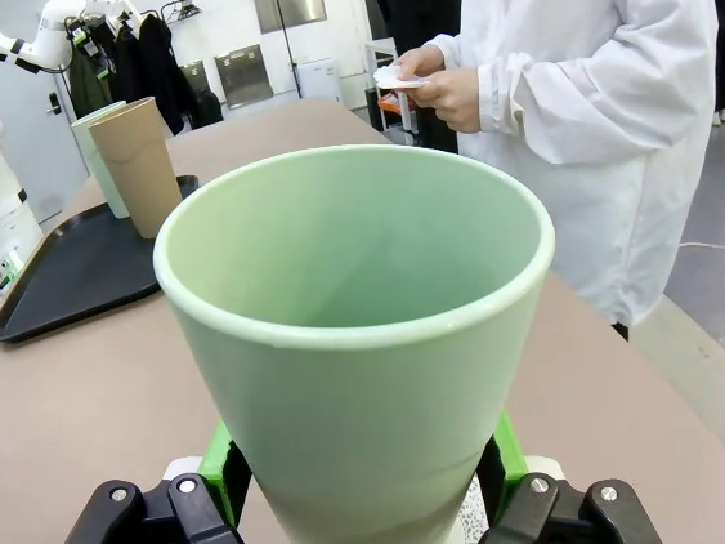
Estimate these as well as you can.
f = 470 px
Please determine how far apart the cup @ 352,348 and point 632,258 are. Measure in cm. Just about 62.1cm.
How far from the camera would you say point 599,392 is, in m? 0.237m from the camera.
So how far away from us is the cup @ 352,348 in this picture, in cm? About 6.0cm.
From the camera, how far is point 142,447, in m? 0.261m, roughly.
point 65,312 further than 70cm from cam no
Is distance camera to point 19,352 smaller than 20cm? no
